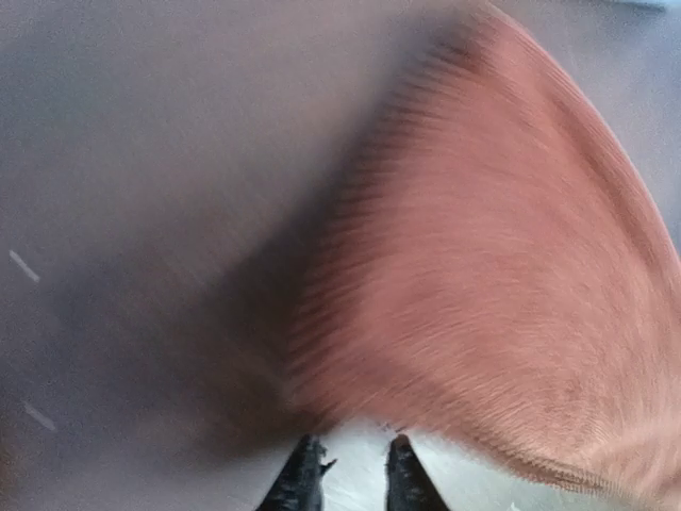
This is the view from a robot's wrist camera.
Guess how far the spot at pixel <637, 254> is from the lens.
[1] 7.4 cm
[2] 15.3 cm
[2]
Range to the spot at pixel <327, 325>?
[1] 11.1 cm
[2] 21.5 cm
[1]
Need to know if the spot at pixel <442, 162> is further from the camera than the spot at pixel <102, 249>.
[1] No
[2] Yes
[2]
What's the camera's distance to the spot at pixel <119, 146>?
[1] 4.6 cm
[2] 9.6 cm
[2]
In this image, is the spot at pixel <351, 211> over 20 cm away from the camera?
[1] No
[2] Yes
[1]
